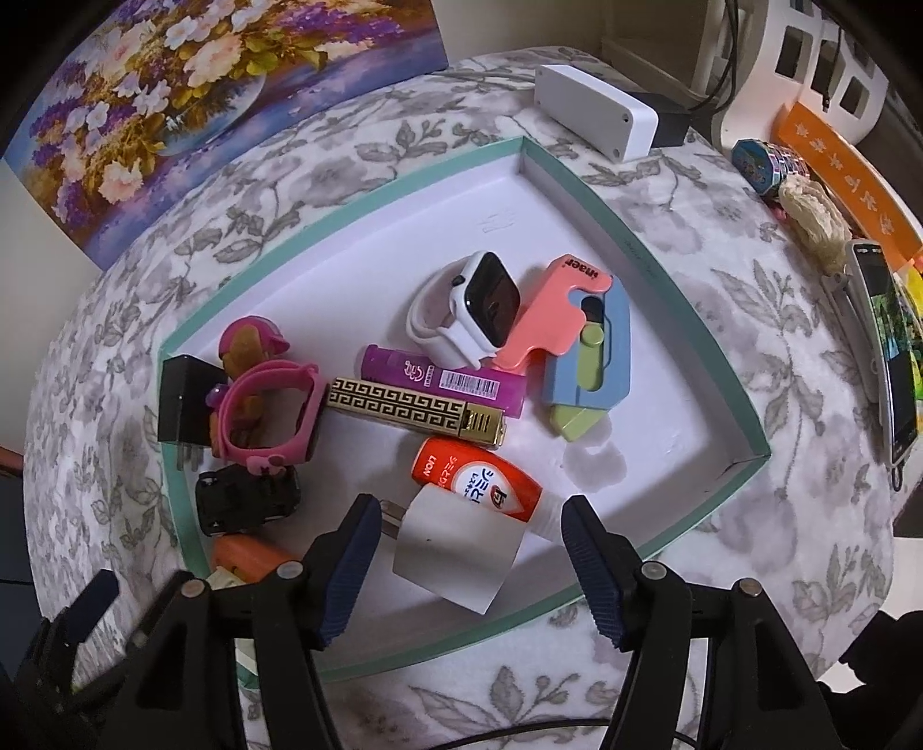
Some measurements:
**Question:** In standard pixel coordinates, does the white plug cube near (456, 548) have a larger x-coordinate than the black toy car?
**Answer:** yes

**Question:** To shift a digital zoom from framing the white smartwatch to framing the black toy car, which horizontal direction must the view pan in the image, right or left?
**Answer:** left

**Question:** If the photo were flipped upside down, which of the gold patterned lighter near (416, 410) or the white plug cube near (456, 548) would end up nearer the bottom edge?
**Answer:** the gold patterned lighter

